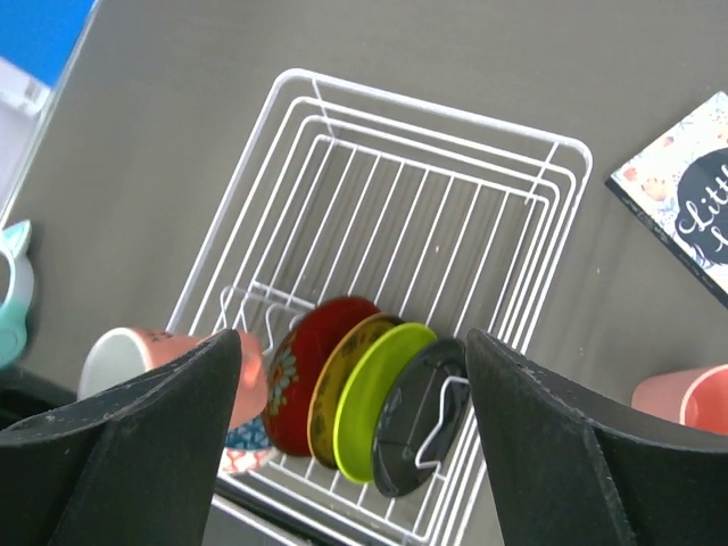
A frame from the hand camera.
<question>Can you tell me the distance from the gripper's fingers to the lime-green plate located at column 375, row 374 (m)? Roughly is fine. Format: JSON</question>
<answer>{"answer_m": 0.23}</answer>
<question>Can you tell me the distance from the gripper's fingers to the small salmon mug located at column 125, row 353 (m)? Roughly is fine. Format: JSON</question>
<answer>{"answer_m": 0.14}</answer>
